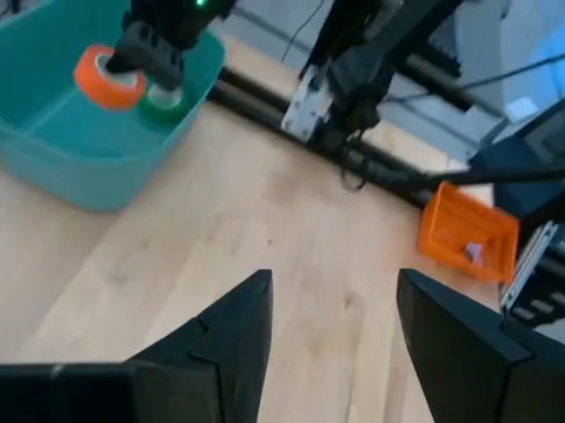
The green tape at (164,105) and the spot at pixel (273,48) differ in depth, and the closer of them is the green tape at (164,105).
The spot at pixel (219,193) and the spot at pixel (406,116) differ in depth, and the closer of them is the spot at pixel (219,193).
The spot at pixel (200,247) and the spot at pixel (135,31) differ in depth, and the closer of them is the spot at pixel (135,31).
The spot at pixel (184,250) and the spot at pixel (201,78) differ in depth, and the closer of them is the spot at pixel (184,250).
